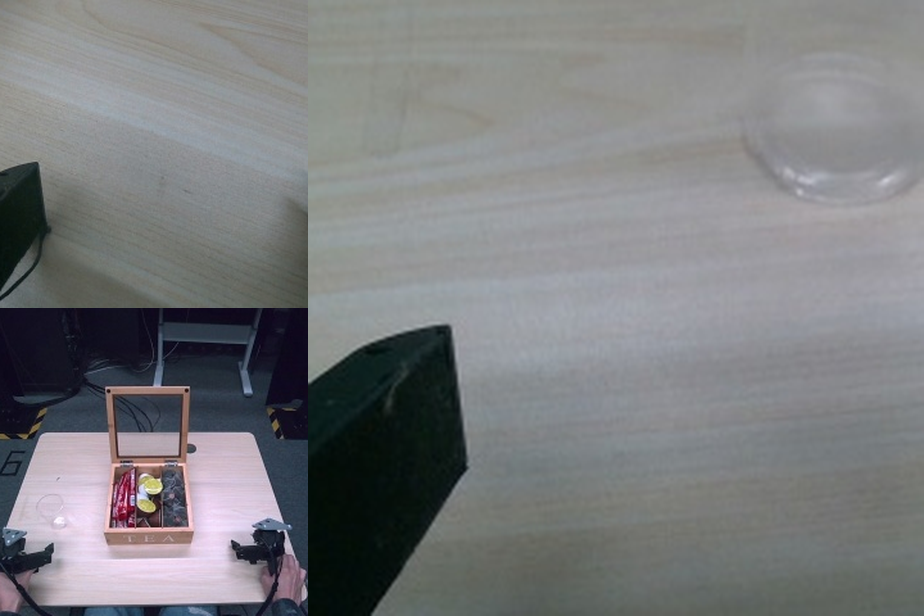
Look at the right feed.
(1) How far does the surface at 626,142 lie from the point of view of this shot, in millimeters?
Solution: Looks like 163 mm.
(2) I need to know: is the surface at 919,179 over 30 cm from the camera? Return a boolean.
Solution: false
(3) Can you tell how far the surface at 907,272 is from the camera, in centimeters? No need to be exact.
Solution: Roughly 14 cm.
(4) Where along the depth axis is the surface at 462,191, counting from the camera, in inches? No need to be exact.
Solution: 6 in.
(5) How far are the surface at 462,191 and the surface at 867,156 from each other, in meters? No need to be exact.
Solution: approx 0.10 m
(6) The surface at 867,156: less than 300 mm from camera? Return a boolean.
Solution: true
